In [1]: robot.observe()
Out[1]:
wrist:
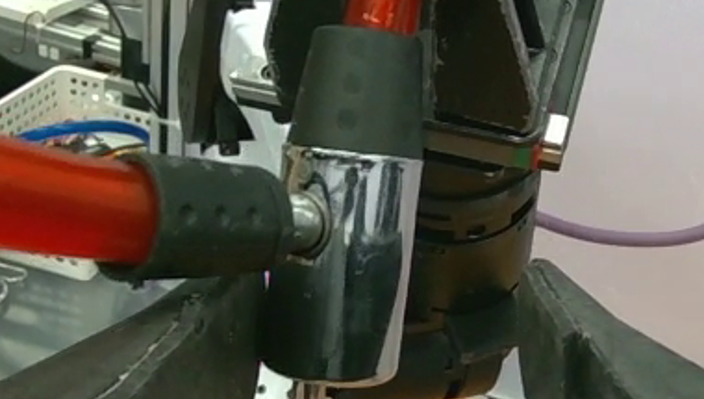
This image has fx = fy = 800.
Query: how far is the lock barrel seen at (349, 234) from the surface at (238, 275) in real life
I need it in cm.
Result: 1.9 cm
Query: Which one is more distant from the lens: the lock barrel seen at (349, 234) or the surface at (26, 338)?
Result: the surface at (26, 338)
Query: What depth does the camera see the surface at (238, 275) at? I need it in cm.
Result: 12.8 cm.
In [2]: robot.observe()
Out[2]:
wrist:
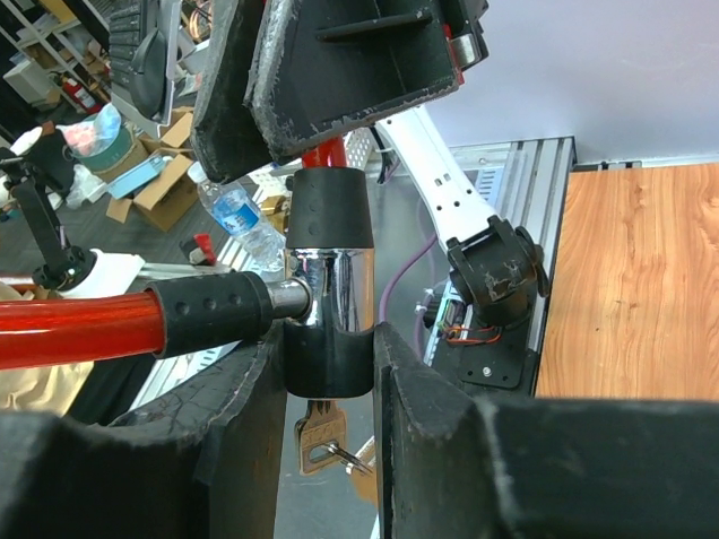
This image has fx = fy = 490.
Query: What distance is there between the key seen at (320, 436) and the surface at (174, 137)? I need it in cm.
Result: My estimate is 310.8 cm.
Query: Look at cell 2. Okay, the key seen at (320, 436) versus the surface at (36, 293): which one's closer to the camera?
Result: The key seen at (320, 436), I think.
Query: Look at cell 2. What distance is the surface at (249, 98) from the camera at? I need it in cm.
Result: Close to 11.3 cm.
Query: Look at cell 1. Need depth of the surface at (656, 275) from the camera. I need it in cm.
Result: Around 70.5 cm.
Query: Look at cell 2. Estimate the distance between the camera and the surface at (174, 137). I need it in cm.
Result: I'd say 291.0 cm.
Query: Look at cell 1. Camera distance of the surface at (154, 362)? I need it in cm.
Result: That's 9.4 cm.
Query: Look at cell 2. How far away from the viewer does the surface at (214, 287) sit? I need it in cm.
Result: About 11.4 cm.
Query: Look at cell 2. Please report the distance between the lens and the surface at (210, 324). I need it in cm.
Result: The camera is 11.1 cm from the surface at (210, 324).
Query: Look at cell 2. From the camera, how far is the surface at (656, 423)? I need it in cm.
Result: The surface at (656, 423) sits about 3.4 cm away.
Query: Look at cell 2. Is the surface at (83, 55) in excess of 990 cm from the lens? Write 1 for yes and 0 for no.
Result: 0
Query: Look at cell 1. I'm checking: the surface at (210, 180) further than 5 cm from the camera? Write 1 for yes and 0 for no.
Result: 1
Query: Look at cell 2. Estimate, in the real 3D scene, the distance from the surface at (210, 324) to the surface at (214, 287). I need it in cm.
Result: 0.9 cm or so.
